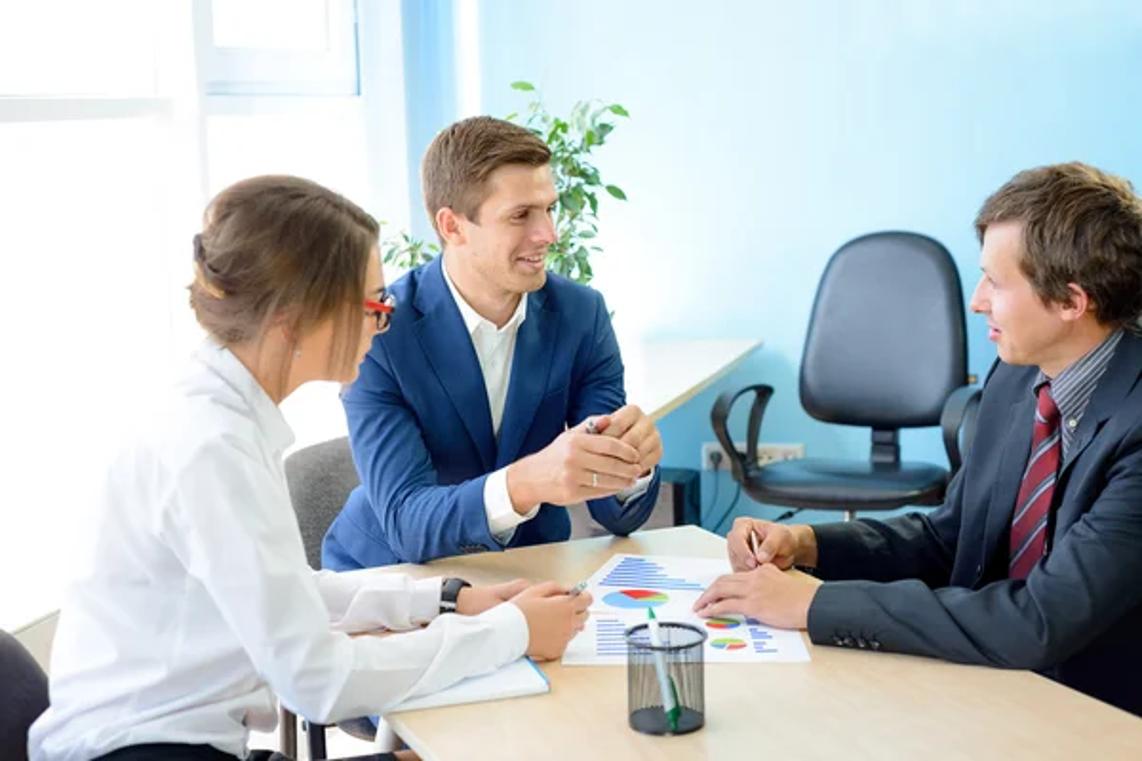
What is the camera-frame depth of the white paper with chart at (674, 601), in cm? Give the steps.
Edge pixels: (564, 654), (810, 654)
Real size parallel to the image plane ≈ 33.5 cm
Size in pixels = 810 − 564 = 246 px
Focal length ≈ 1320 px
Distance = focal length × real size ÷ size in pixels = 1320 × 33.5 ÷ 246 = 179.8 cm
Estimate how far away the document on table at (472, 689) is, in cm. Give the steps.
Edge pixels: (393, 708), (549, 686)
Real size parallel to the image plane ≈ 18.5 cm
Size in pixels = √((549 − 393)² + (708 − 686)²) = 158 px
Distance = focal length × real size ÷ size in pixels = 1320 × 18.5 ÷ 158 = 154.6 cm
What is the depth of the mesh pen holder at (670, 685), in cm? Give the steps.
Edge pixels: (665, 621), (665, 734)
Real size parallel to the image plane ≈ 12.5 cm
Size in pixels = 734 − 621 = 113 px
Distance = focal length × real size ÷ size in pixels = 1320 × 12.5 ÷ 113 = 146.0 cm
